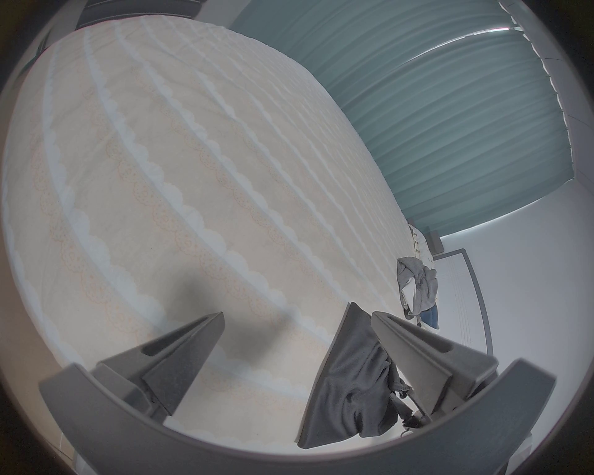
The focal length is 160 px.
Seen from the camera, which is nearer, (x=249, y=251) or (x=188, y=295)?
(x=188, y=295)

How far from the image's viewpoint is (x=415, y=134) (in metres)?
1.03

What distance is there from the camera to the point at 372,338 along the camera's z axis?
9.41 inches

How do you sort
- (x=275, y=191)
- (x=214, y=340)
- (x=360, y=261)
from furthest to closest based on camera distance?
1. (x=360, y=261)
2. (x=275, y=191)
3. (x=214, y=340)

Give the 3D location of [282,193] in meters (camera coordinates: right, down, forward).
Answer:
(-0.018, -0.063, 0.222)

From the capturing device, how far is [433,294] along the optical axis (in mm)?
482

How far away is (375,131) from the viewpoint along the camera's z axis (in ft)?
3.84

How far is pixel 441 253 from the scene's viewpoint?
1249 mm

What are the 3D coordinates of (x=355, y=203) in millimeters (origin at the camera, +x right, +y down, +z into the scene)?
(159, -89, 407)

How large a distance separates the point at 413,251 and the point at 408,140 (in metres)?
0.96

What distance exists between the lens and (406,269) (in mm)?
530

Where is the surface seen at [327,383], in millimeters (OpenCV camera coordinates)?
(40, 184, 157)

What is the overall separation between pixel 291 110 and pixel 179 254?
409 millimetres

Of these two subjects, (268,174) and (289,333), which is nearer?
(289,333)

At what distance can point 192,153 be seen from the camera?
0.465 feet

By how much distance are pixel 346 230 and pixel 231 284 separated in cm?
25.4

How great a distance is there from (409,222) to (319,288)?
5.942 ft

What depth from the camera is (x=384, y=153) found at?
1255mm

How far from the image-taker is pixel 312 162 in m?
0.31

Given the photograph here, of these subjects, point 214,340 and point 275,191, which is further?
point 275,191

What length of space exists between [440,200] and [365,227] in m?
1.54

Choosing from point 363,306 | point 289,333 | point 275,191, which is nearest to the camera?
point 289,333

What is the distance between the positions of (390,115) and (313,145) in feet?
4.30
